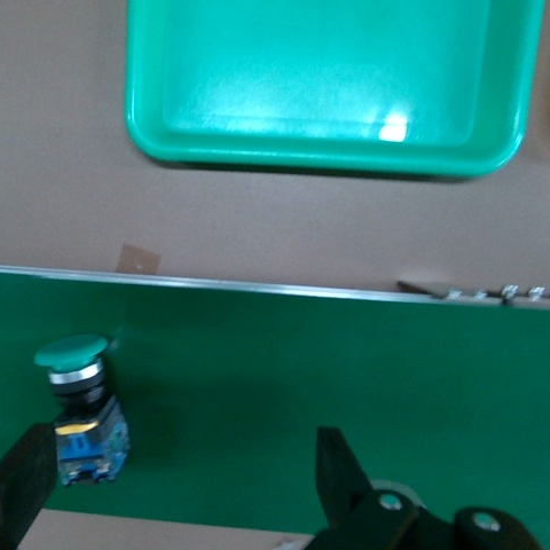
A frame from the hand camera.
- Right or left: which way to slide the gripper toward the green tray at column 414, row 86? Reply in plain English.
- The green tray at column 414, row 86 lies to the gripper's right.
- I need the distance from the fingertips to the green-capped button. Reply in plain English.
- From the end effector fingertips to the green-capped button it is 0.111 meters.
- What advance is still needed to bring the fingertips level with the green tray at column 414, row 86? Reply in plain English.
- Along where the gripper points, the separation between its tips and the green tray at column 414, row 86 is 0.150 meters.
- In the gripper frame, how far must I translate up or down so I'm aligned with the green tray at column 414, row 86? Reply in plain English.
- To bring the jaws onto the green tray at column 414, row 86 vertically in the wrist view, the gripper should travel 0.171 meters up.
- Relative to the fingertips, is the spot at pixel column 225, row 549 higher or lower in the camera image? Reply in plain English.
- The spot at pixel column 225, row 549 is lower in the camera image.
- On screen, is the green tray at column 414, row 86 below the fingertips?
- No.
